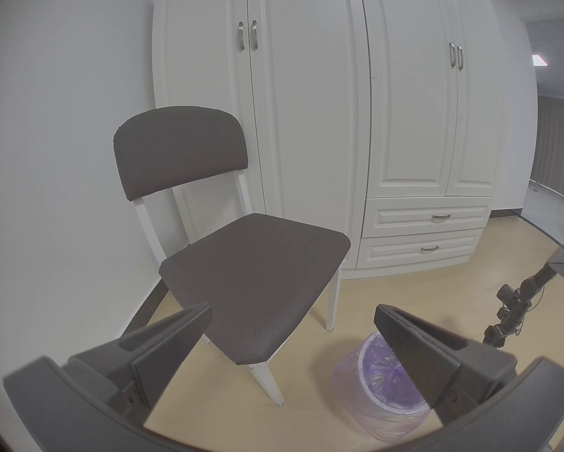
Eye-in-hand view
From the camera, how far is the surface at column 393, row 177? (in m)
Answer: Close to 0.613 m.
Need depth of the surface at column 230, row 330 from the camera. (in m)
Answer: I'd say 0.250 m.
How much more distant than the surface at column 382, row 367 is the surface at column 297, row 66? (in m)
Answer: About 0.069 m further away.
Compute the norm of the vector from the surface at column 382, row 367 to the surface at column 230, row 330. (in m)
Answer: Somewhere around 0.461 m.
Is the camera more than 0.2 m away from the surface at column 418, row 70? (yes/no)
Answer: Yes
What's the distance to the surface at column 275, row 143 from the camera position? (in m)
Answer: Roughly 0.593 m.
